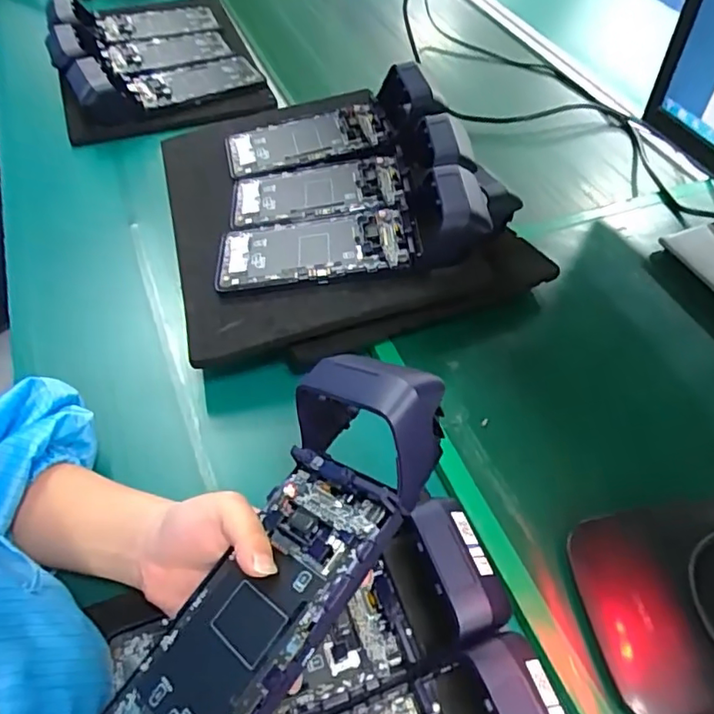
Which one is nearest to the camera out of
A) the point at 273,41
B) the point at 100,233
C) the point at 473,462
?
the point at 473,462

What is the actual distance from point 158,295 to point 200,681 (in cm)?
35.6

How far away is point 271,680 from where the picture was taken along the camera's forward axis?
240 millimetres

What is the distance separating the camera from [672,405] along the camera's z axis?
46.6 centimetres

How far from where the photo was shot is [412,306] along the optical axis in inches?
17.90

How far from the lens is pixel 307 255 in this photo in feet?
1.574

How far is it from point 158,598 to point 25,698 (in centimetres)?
7.8

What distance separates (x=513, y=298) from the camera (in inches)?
20.01

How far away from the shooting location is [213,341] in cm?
43.5

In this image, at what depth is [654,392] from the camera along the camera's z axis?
0.476 metres

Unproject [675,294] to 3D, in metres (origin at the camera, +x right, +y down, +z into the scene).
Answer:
(0.317, -0.062, 0.568)

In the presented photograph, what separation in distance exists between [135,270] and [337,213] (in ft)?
0.656

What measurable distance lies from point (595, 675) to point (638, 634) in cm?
3.4

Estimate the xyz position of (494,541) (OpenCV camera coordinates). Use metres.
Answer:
(0.089, 0.120, 0.371)

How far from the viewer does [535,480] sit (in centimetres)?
40.7

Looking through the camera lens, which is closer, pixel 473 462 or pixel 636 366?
pixel 473 462

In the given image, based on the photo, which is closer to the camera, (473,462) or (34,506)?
(34,506)

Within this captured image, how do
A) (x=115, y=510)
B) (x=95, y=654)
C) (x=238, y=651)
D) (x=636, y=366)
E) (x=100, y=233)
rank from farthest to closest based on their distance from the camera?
(x=100, y=233), (x=636, y=366), (x=115, y=510), (x=95, y=654), (x=238, y=651)

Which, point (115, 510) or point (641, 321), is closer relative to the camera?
point (115, 510)

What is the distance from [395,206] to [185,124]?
31.3 centimetres

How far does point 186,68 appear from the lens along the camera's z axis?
70.0 cm

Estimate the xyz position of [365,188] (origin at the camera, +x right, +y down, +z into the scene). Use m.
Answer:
(0.007, -0.154, 0.521)

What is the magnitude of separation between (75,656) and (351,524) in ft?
0.476
